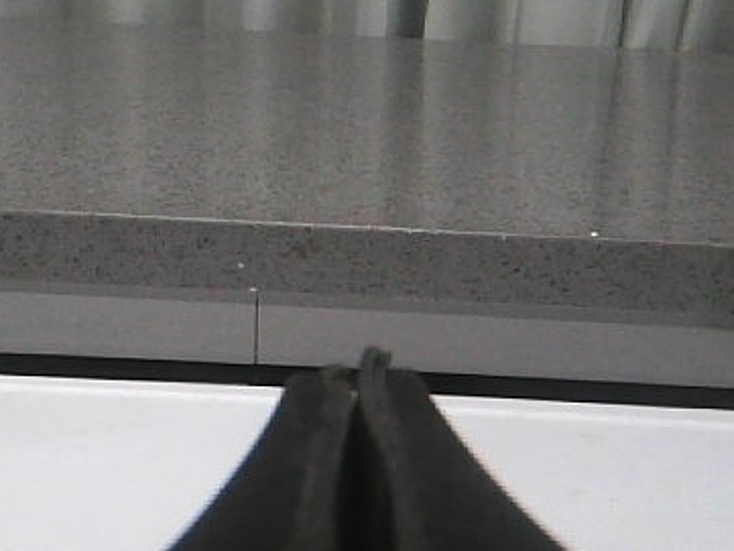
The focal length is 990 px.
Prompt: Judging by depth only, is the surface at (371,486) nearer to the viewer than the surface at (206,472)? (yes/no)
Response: Yes

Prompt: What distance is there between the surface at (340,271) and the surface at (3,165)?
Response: 221 millimetres

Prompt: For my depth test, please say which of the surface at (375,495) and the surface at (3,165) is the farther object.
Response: The surface at (3,165)

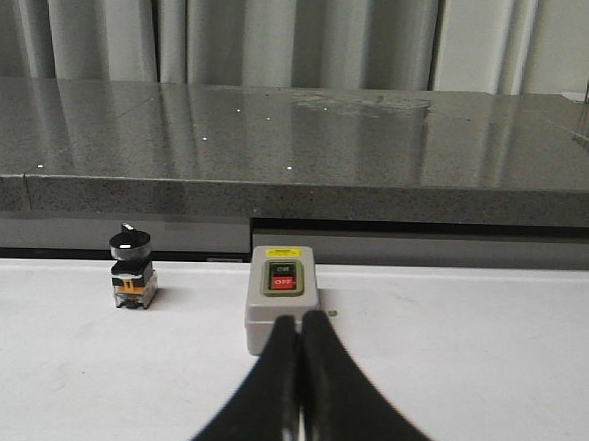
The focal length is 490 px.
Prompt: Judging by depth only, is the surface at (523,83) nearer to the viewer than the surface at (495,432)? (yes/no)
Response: No

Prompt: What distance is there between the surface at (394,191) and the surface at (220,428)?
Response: 448 millimetres

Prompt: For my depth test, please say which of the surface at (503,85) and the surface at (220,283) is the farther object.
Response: The surface at (503,85)

